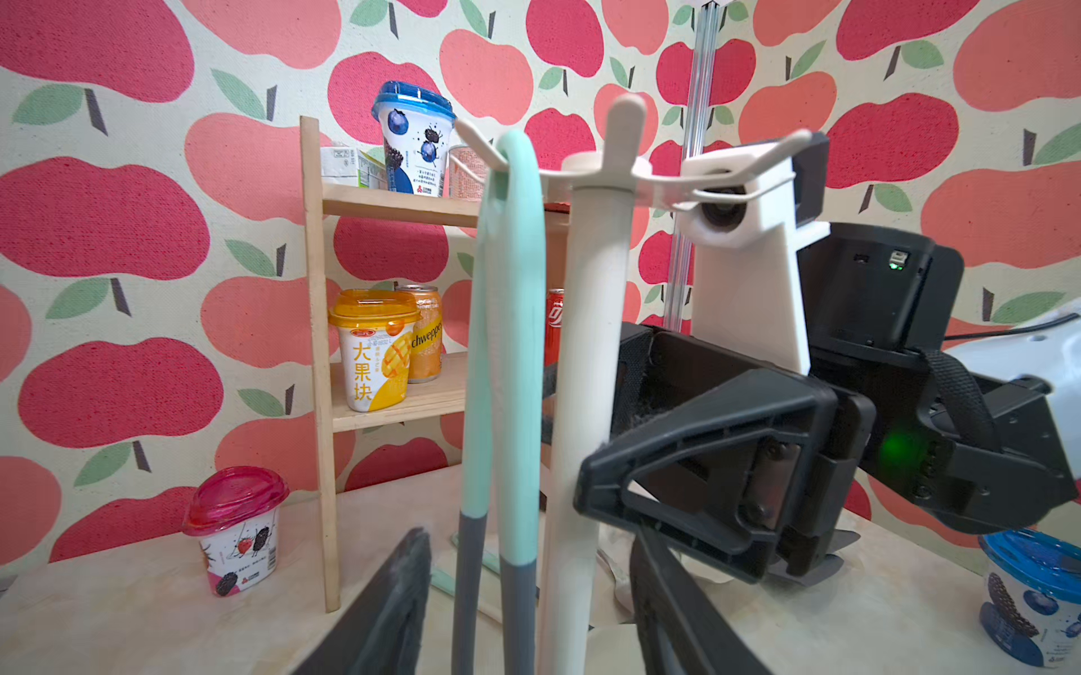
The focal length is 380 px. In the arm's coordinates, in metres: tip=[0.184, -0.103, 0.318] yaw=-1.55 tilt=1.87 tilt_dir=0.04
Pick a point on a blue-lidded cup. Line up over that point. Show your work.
Blue-lidded cup: at (414, 113)
Where the gripper would land: (533, 543)
Gap right in the image ≈ -0.140 m
Gap up in the image ≈ 0.363 m
Image right, in the arm's axes = (cos(yaw), sin(yaw)) = (cos(-1.55), sin(-1.55)) = (0.021, -1.000)
Image up, in the arm's axes = (-sin(yaw), cos(yaw)) = (1.000, 0.021)
Move = gap right · image right + gap up · image up = -0.140 · (0.021, -1.000) + 0.363 · (1.000, 0.021) = (0.360, 0.148) m
New position = tip + move = (0.184, -0.103) + (0.360, 0.148) = (0.544, 0.045) m
Distance to move = √(0.360² + 0.148²) = 0.389 m
Lined up to begin with (within 0.02 m)? 0.389 ≥ 0.02, so no
